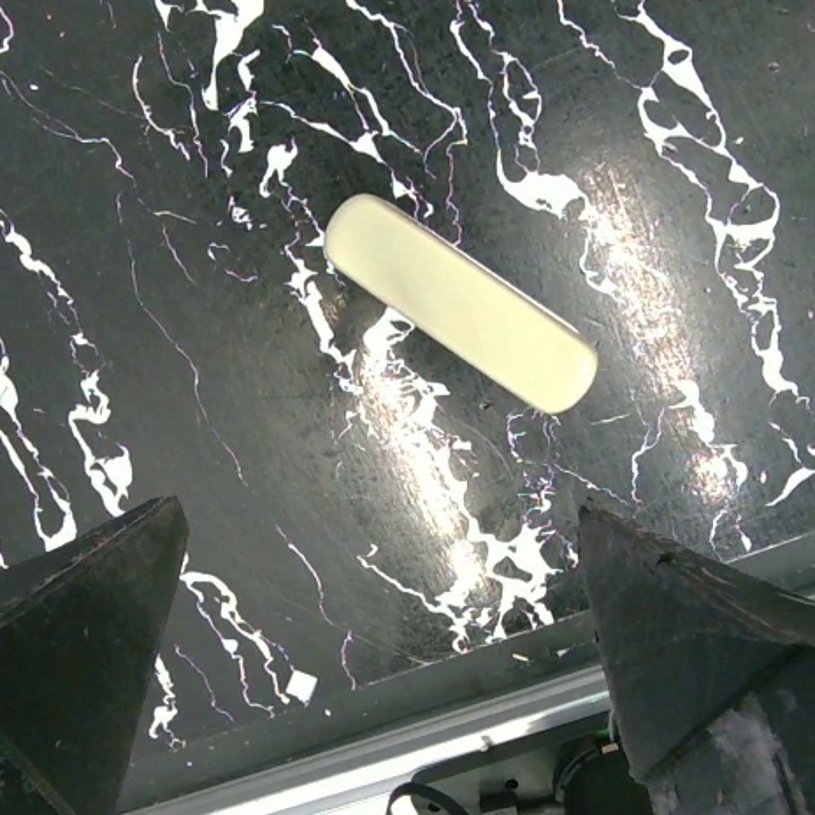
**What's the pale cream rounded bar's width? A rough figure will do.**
about 1in

